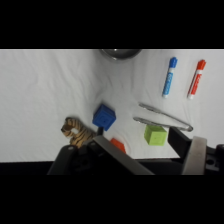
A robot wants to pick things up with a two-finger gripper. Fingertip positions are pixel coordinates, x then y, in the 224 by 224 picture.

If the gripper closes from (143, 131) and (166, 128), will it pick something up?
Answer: Yes

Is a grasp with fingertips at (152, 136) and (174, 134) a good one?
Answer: No

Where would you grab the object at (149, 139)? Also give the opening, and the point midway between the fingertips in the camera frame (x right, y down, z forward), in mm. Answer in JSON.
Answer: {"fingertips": [[143, 139], [165, 129]], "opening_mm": 89, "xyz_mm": [157, 78, 450]}

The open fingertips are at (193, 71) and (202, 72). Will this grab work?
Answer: Yes

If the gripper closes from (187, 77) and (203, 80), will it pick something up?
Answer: Yes

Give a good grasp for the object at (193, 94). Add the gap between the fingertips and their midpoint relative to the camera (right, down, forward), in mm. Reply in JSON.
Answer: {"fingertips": [[190, 80], [199, 80]], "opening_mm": 35, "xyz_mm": [276, -110, 403]}

